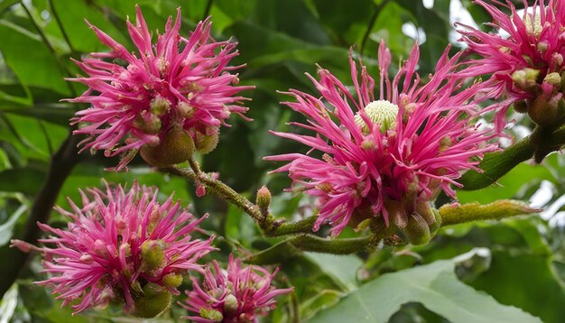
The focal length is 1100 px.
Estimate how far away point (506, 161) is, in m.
0.305
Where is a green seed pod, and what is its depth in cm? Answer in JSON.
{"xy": [170, 149], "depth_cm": 29.3}
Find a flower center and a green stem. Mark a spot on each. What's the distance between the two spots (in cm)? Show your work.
Flower center: at (378, 115), depth ≈ 30.2 cm
Green stem: at (243, 203), depth ≈ 30.6 cm
Gap across the image ≈ 4.5 cm
Depth gap = 30.6 − 30.2 = 0.4 cm
Total distance = √(gap across the image² + depth gap²) = √(4.5² + 0.4²) = 4.5 cm
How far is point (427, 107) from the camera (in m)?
0.299
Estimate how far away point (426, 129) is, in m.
0.298
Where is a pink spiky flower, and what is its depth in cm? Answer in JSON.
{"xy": [384, 142], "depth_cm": 29.3}
